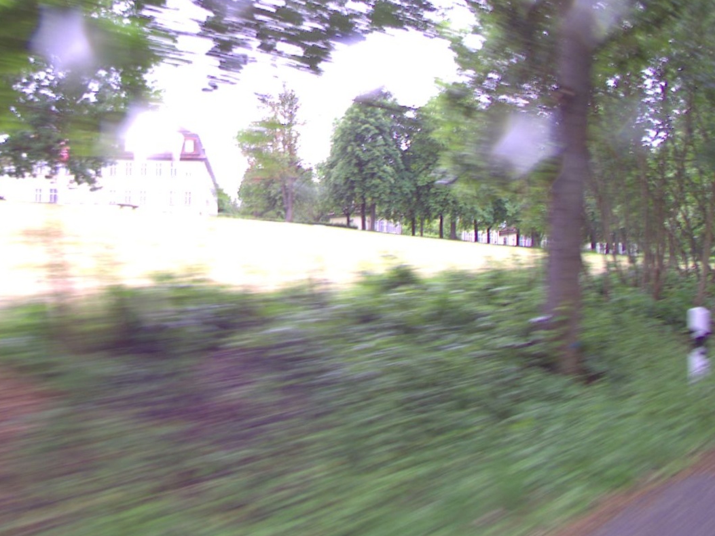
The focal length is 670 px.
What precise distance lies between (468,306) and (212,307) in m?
3.77

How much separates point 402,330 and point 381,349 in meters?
0.74

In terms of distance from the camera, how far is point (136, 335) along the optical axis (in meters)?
6.32

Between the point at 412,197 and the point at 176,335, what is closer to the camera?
the point at 176,335

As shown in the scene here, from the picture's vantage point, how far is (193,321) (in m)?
6.82

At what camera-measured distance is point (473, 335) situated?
8.68 meters

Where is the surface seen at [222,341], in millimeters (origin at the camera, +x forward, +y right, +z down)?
(6941, -1409, 742)

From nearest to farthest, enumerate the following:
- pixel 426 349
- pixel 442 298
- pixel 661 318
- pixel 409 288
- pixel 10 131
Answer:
pixel 426 349 → pixel 10 131 → pixel 442 298 → pixel 409 288 → pixel 661 318

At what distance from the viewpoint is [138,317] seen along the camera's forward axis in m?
6.03

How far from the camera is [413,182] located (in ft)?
250

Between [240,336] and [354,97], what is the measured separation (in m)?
2.57

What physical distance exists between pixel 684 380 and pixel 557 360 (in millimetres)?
1688

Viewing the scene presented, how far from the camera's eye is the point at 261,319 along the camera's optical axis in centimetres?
786

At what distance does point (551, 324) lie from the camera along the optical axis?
8.56 meters

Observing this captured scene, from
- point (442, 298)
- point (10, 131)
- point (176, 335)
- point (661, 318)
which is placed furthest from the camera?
point (661, 318)

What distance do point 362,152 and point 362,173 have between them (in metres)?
2.42

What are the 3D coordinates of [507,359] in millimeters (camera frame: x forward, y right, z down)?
(8103, 1661, 999)

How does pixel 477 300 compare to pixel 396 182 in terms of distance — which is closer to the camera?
pixel 477 300

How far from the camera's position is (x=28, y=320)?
16.9 ft

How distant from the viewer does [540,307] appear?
9027mm

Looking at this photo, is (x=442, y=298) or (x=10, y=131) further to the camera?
(x=442, y=298)

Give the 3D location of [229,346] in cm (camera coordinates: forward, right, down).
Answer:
(673, -129, 76)

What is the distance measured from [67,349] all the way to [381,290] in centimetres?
497
